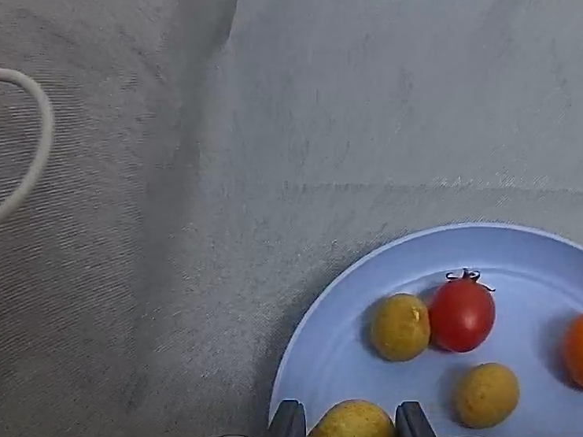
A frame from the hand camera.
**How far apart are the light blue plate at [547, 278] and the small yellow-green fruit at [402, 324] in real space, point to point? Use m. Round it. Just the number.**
0.08

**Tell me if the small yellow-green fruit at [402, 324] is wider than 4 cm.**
No

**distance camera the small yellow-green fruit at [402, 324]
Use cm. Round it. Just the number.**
25

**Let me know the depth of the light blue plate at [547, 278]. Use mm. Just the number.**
281

